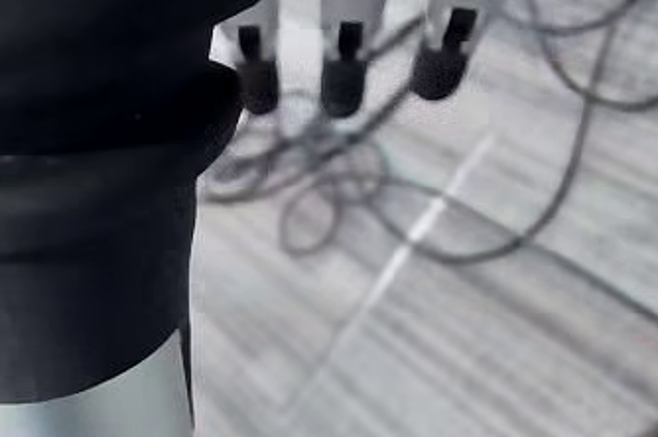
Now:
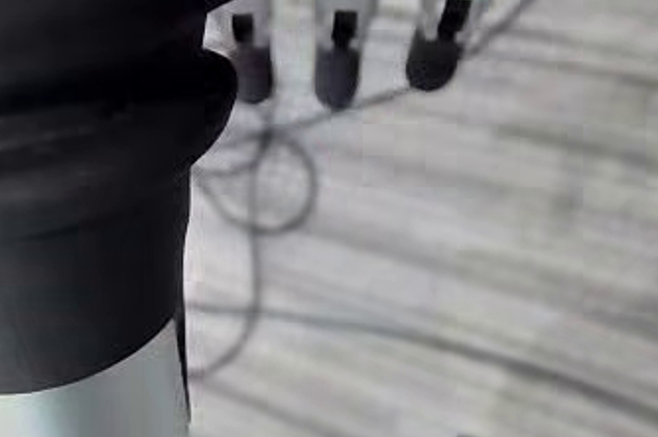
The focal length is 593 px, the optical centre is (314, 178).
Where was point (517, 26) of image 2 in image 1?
out of view
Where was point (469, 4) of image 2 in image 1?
on the gripper
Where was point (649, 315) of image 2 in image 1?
out of view
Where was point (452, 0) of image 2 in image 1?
on the gripper
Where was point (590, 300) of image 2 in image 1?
out of view
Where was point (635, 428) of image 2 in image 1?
out of view
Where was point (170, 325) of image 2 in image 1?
on the gripper
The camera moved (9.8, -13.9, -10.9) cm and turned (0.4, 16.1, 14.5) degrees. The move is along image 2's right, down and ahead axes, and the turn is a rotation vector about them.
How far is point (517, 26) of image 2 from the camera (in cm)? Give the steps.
Match in image 1: out of view, so can't triangulate
Depth: about 67.2 cm
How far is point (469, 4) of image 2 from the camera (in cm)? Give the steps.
Match in image 1: it moves with the camera, so can't triangulate
Depth: about 15.6 cm
